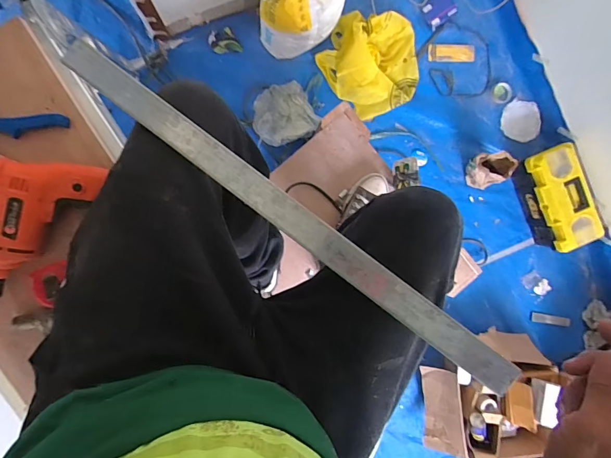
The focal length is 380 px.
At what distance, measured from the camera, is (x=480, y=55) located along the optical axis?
1566 millimetres

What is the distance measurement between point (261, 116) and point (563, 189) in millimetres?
1165

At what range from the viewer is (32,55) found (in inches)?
20.71

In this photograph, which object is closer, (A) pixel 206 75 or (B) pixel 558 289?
(A) pixel 206 75

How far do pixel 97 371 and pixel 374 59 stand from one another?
1.403 metres

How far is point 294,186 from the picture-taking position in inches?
35.57

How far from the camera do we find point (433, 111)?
1.538 m

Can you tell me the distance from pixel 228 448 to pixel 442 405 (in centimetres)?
138.4

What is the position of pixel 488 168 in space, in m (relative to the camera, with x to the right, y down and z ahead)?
(0.699, -0.229, 1.438)

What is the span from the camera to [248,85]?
1511mm

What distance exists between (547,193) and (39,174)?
1579 millimetres

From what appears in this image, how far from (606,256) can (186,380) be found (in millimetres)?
1769

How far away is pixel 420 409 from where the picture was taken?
5.025ft

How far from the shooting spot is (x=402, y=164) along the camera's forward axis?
3.017ft

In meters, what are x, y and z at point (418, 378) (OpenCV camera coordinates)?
(0.457, 0.602, 1.523)

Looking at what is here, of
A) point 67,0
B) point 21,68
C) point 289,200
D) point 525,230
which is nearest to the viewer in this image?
point 289,200

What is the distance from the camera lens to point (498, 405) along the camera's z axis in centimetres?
137.0

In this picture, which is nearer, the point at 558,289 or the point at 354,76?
the point at 354,76

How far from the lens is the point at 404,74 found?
1.514 m

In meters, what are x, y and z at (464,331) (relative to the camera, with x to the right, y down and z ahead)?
(0.174, 0.112, 0.413)

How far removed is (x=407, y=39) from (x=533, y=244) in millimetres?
991

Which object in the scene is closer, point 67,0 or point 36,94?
point 36,94

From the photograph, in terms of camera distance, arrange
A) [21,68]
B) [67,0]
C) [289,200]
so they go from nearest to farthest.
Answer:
[289,200] → [21,68] → [67,0]
